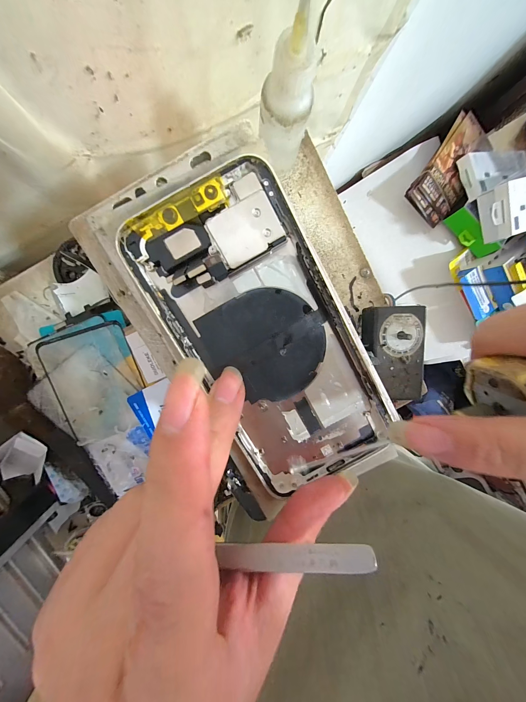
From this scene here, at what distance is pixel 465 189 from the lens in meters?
0.57

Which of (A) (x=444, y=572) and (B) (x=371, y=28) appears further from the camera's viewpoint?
(B) (x=371, y=28)

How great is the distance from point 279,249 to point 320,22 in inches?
10.83

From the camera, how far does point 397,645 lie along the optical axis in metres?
0.17

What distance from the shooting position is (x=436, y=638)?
167 mm

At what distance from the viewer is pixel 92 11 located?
14.5cm

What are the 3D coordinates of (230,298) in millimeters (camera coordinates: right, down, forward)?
(-15, -24, 111)

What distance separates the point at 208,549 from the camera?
0.203 ft

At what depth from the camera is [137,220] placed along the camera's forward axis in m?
0.10

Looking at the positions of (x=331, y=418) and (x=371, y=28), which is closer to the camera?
(x=331, y=418)

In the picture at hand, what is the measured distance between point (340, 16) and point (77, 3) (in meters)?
0.23

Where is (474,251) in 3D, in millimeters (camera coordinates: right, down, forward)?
(530, -249, 613)

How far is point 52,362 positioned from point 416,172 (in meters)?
0.83

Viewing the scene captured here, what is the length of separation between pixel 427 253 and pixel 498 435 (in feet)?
2.46

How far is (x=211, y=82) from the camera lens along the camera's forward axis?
22.0 cm

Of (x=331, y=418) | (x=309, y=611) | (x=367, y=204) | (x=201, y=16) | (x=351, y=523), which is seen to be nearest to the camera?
(x=331, y=418)

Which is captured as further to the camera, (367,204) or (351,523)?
(367,204)

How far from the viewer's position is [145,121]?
0.22 meters

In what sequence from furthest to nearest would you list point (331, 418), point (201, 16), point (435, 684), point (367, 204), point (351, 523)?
point (367, 204) > point (351, 523) > point (201, 16) > point (435, 684) > point (331, 418)

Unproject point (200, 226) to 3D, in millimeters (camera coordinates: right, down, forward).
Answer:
(-26, -52, 102)

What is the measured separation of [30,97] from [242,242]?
20.3 centimetres

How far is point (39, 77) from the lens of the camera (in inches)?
6.24

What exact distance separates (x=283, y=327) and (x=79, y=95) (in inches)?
9.34
